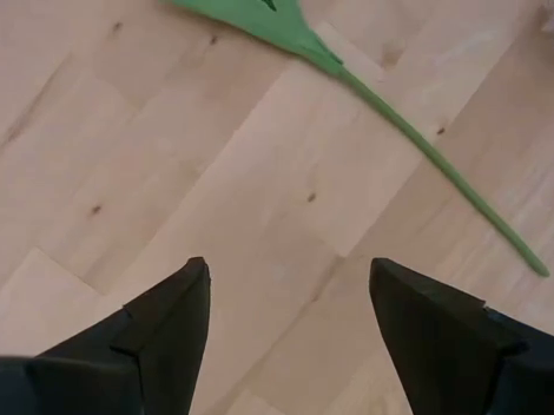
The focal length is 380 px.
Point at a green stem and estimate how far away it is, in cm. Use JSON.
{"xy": [384, 110], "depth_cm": 21.4}
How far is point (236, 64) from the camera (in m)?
0.206
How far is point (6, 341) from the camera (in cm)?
20.2
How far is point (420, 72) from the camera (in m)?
0.215
